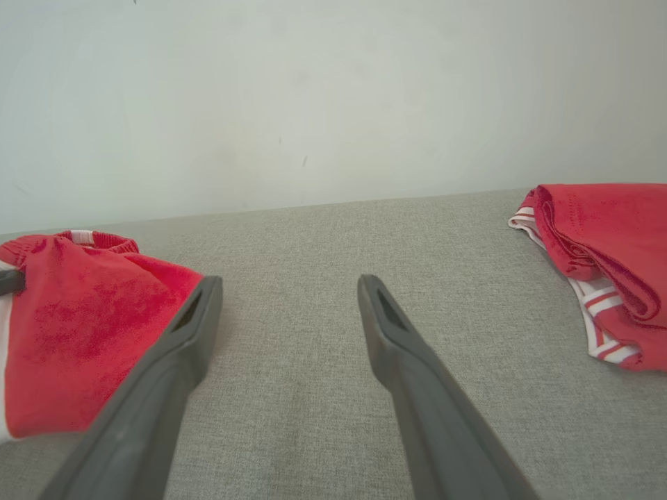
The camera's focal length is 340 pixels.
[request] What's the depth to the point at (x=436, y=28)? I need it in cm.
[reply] about 38.8 centimeters
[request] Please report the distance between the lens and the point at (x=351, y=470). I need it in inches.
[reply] about 6.3 inches
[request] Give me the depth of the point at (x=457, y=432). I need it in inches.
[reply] about 2.6 inches
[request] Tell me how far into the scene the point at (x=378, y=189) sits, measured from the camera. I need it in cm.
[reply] about 51.5 centimeters
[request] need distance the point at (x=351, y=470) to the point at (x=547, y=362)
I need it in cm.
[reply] about 12.2 centimeters
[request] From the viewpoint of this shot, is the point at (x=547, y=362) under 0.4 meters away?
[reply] yes
